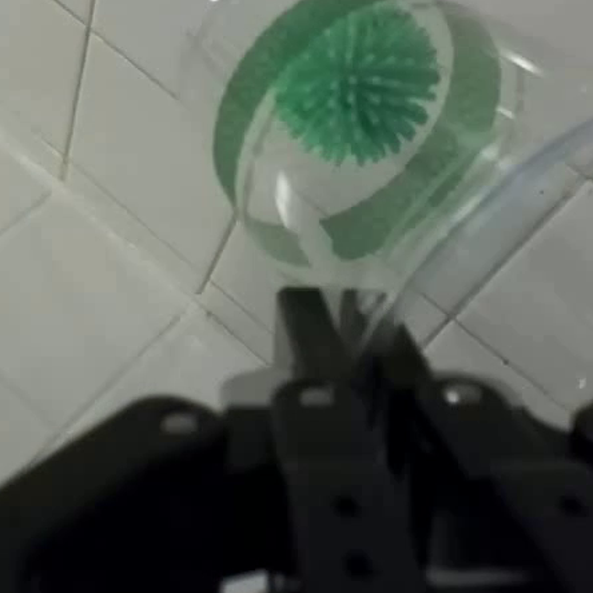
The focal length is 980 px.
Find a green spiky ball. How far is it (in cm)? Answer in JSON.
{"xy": [357, 83], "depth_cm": 17.4}
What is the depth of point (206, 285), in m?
0.58
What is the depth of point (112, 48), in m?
0.50
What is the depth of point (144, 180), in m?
0.56
